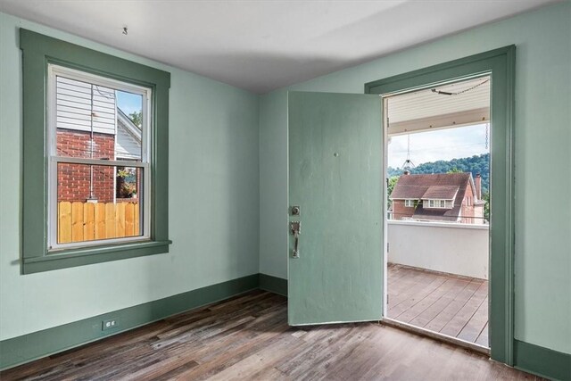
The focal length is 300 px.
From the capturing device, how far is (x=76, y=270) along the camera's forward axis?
2438mm

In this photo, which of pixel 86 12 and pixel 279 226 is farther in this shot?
pixel 279 226

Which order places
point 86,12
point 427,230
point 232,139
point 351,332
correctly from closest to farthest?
point 86,12
point 351,332
point 232,139
point 427,230

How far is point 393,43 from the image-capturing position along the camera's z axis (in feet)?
8.40

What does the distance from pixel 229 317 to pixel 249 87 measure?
2.67 metres

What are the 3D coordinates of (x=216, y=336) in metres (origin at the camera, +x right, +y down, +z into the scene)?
(-0.61, 1.30, 2.62)

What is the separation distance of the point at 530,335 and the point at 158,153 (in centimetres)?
343

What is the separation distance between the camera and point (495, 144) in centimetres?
225

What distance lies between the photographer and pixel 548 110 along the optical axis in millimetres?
2051

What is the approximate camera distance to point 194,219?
3264 mm

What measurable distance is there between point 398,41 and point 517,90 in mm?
980

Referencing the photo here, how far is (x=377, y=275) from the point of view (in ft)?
9.46

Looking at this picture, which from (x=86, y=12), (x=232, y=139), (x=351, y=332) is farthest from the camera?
(x=232, y=139)

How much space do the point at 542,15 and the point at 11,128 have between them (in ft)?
12.7

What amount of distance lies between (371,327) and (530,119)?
215 centimetres

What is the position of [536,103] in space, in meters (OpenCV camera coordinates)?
(1.78, -0.62, 2.09)

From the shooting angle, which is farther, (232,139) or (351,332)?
(232,139)

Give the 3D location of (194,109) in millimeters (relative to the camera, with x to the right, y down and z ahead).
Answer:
(-998, -895, 3256)

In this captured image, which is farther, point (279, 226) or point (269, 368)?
point (279, 226)

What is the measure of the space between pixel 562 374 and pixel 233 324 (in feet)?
8.27

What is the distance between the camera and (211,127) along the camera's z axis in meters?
3.41

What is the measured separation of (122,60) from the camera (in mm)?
2693

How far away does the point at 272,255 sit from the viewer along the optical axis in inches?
151
